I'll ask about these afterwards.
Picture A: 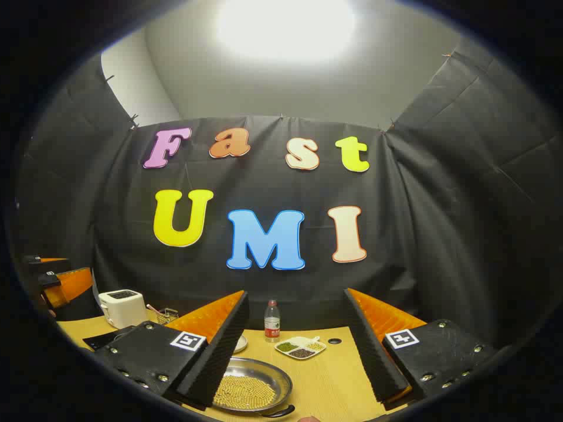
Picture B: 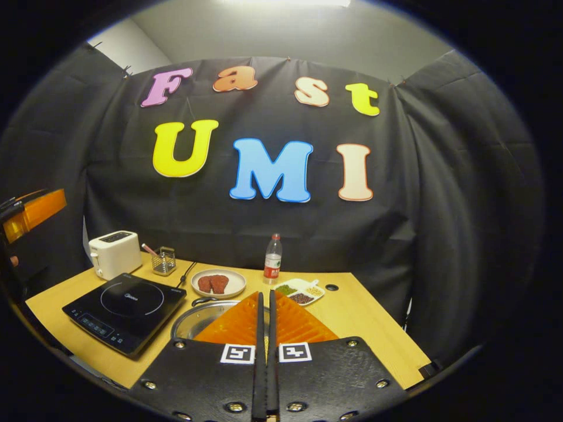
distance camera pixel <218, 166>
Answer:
776 mm
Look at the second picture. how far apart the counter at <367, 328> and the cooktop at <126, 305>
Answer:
670 mm
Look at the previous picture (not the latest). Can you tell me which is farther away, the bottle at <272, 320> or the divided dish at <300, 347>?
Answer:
the bottle
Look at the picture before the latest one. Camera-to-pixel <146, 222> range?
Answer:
793 mm
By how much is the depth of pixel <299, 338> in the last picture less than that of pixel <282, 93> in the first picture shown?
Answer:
1886 mm
